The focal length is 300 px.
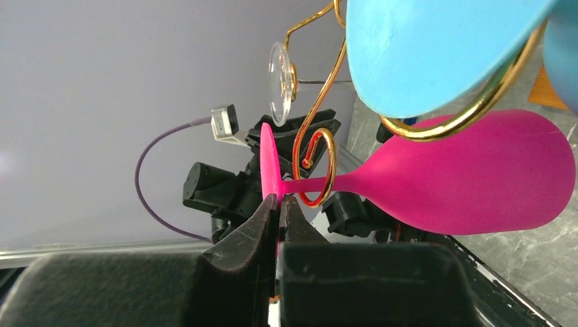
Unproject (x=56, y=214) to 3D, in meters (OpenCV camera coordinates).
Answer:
(-0.584, 0.128, 0.719)

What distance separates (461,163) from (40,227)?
92.6 cm

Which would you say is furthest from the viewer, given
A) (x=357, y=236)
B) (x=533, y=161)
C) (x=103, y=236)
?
(x=103, y=236)

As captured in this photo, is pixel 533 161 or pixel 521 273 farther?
pixel 521 273

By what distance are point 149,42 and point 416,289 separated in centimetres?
72.8

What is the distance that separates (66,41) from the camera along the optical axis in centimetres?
58.6

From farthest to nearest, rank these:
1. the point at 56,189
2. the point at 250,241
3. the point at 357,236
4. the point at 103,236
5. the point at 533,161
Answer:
1. the point at 103,236
2. the point at 56,189
3. the point at 357,236
4. the point at 533,161
5. the point at 250,241

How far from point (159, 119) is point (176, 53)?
15.7 cm

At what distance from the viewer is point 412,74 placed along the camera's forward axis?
0.07m

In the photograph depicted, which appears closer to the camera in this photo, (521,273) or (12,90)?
(521,273)

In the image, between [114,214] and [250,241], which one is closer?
[250,241]

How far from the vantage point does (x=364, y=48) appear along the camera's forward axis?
0.09m

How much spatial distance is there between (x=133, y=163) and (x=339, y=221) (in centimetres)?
51.5

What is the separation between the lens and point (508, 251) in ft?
1.28

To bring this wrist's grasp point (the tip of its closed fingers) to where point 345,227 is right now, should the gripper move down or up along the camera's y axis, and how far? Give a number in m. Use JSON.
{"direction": "down", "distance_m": 0.104}

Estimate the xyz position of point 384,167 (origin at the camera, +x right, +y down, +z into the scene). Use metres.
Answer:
(0.051, 0.003, 0.168)

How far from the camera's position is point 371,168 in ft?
0.56

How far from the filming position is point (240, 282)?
0.152 ft

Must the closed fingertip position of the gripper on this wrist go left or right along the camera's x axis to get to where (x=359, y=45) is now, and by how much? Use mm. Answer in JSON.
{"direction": "right", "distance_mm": 26}

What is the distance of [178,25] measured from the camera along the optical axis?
2.061ft

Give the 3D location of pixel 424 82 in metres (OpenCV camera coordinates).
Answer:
(0.028, -0.017, 0.063)

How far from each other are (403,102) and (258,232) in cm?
5.4

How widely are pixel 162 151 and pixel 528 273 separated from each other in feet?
2.42

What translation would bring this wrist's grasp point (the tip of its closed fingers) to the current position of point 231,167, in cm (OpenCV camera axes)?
(-16.2, -0.5, 64.1)

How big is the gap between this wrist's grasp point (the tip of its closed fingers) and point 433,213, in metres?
0.08

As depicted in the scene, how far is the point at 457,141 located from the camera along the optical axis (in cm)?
16.0

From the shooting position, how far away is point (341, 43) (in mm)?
739
